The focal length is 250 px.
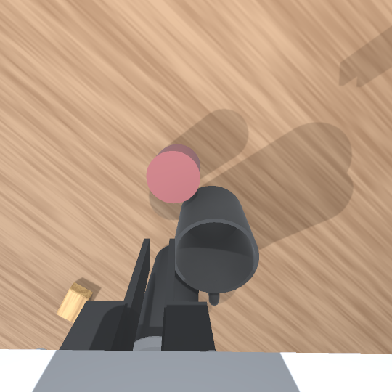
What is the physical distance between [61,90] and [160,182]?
5.49 inches

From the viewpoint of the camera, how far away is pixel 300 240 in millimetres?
289

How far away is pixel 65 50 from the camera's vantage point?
8.99 inches

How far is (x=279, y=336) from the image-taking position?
33.6 centimetres

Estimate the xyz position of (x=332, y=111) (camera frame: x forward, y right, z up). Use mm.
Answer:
(244, 125, 78)

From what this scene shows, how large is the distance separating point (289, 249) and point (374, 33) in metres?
0.214

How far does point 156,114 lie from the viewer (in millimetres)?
247

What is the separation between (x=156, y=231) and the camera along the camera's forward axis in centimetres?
29.0

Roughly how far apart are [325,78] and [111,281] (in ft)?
1.059

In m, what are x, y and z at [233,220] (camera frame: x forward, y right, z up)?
(0.195, 0.028, -0.019)

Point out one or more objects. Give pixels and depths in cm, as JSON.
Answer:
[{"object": "block", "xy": [74, 302], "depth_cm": 31.0}, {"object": "cylinder", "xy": [174, 174], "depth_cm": 22.2}, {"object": "mug", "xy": [214, 243], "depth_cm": 28.4}]

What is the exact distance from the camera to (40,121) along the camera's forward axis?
25.0 cm

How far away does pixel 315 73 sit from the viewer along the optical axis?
0.767 ft

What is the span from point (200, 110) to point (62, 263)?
253mm

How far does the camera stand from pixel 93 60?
0.758 ft
